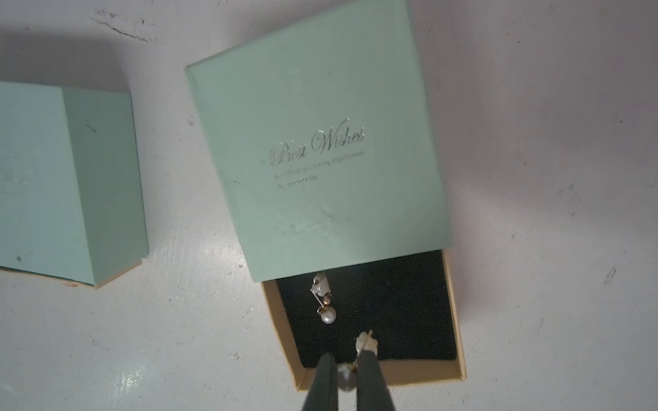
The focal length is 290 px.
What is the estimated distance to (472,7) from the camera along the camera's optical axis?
0.429ft

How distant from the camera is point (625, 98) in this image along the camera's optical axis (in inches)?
5.23

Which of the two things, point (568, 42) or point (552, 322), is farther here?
point (552, 322)

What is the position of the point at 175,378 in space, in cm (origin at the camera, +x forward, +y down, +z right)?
(20.7, 11.7, -11.2)

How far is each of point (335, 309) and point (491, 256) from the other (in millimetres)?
87

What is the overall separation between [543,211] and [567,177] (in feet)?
0.060

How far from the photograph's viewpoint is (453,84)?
13.9cm

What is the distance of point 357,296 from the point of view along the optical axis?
0.158 m

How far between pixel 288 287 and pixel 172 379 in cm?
12.9

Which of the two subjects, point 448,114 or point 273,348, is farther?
point 273,348

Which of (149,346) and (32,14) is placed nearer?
(32,14)

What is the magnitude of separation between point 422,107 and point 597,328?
0.492 feet

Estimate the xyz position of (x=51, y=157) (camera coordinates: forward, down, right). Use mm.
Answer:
(137, -22, -138)

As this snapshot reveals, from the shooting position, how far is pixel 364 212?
0.126 metres

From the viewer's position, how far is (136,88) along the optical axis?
0.516ft

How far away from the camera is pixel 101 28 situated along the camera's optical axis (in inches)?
5.93

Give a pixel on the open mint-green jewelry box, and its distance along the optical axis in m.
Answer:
(324, 183), 0.126 m

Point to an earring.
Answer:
(365, 341)

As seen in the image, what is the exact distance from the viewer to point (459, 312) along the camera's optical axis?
0.547 ft
